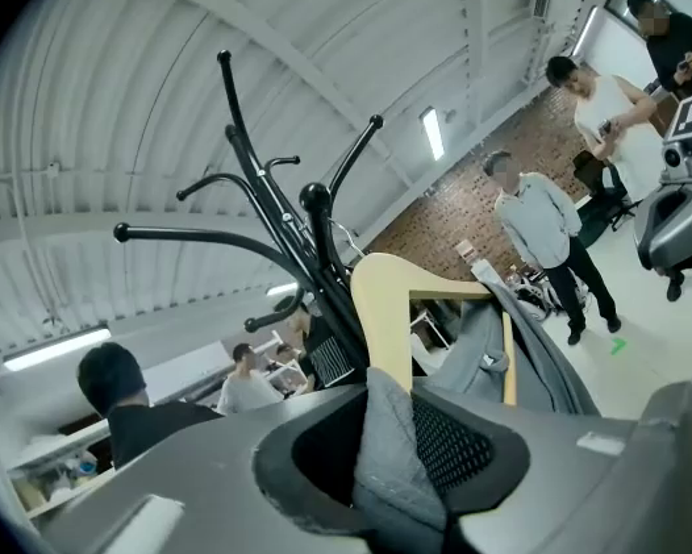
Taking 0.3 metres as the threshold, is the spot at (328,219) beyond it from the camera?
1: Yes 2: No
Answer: 2: No
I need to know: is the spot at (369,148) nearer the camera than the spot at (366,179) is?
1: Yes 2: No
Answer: 1: Yes
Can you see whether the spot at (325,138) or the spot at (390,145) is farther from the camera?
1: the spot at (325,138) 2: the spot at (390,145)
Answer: 2: the spot at (390,145)
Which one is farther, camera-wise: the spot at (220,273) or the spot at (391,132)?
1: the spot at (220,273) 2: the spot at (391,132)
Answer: 1: the spot at (220,273)
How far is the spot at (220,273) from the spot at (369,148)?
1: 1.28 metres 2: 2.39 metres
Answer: 2: 2.39 metres
